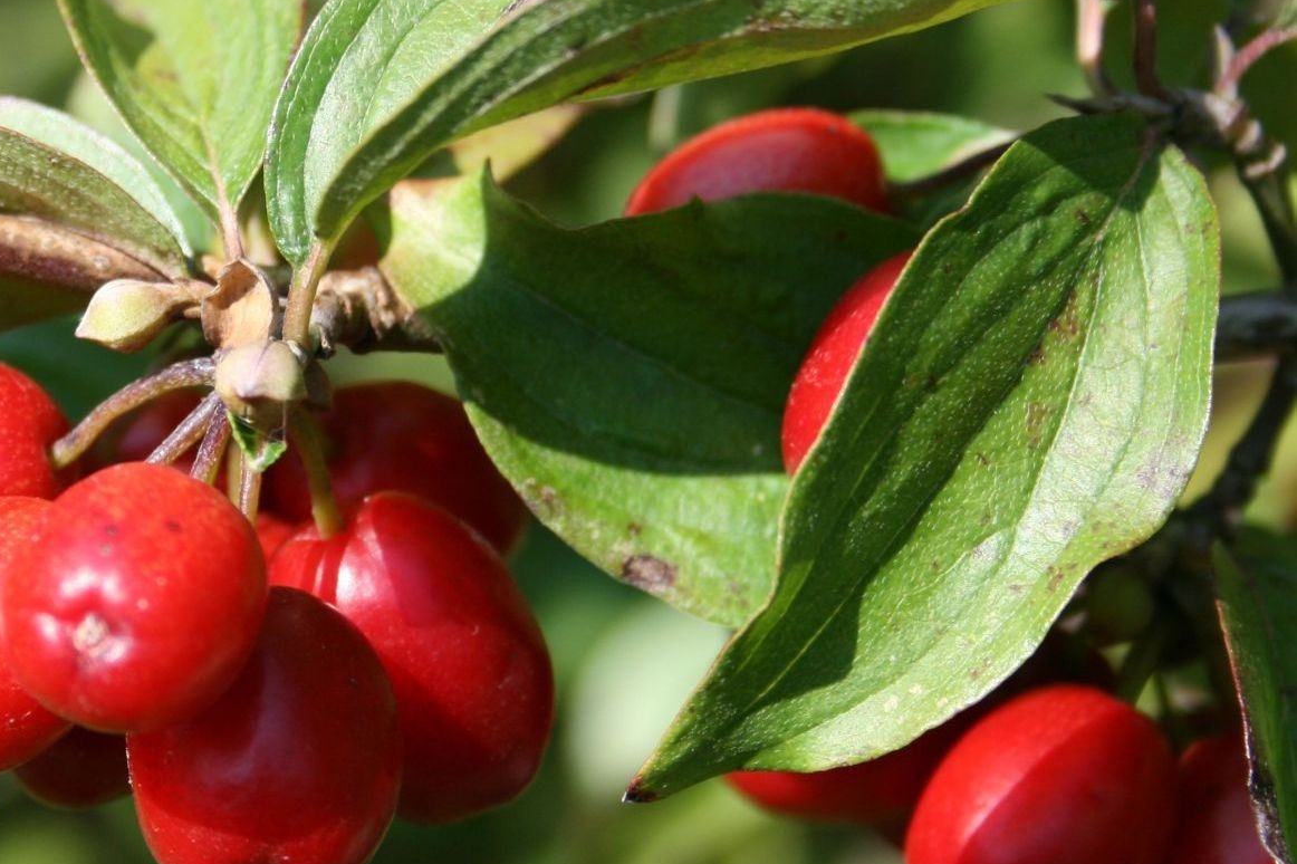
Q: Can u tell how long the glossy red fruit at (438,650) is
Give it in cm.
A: 1.8
